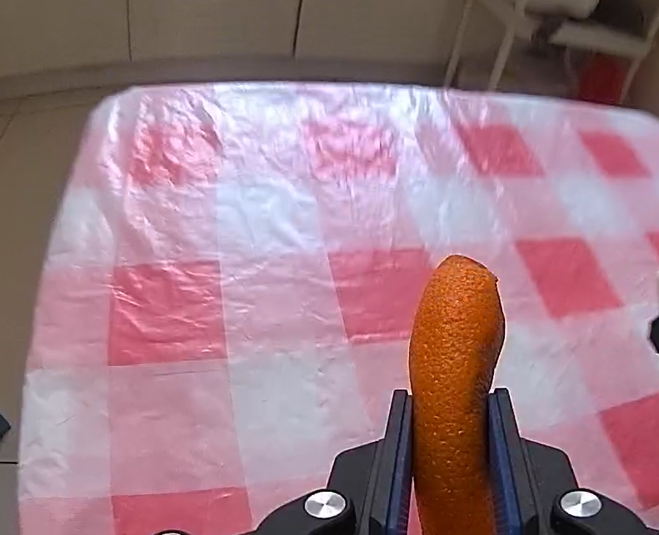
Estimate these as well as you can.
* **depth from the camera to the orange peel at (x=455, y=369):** 11 cm
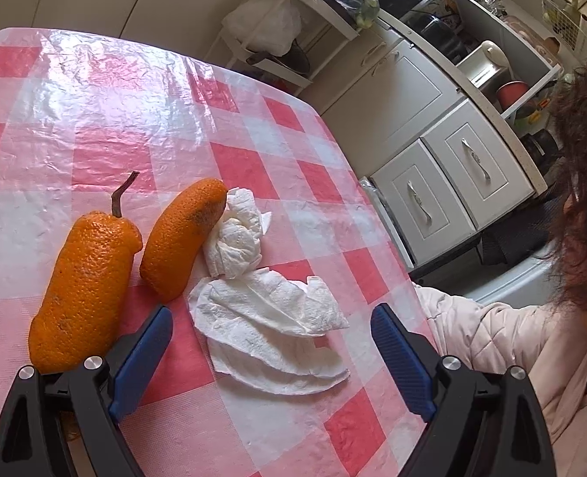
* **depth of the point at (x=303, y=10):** 65 cm
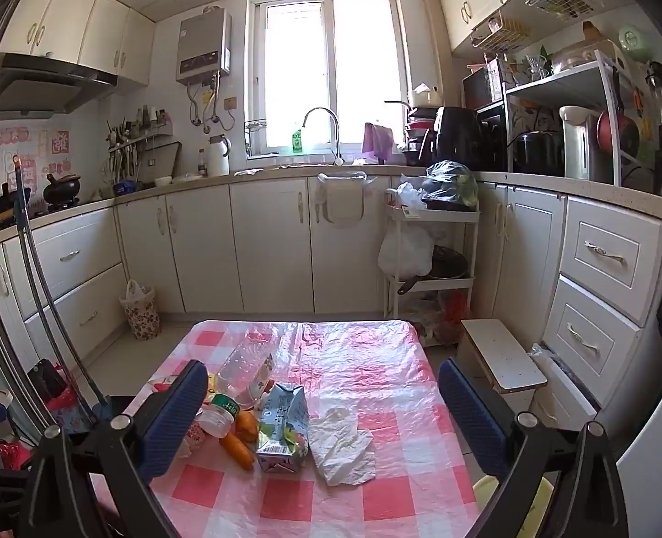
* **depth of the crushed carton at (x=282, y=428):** 29 cm
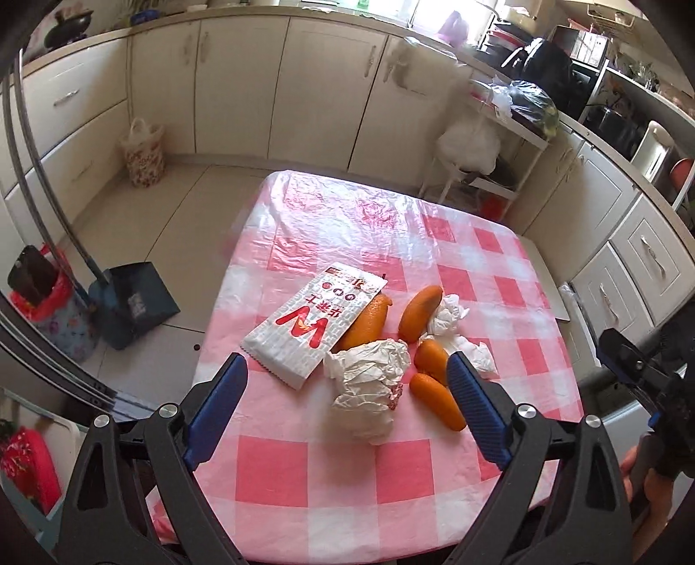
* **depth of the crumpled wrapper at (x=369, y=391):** 18 cm
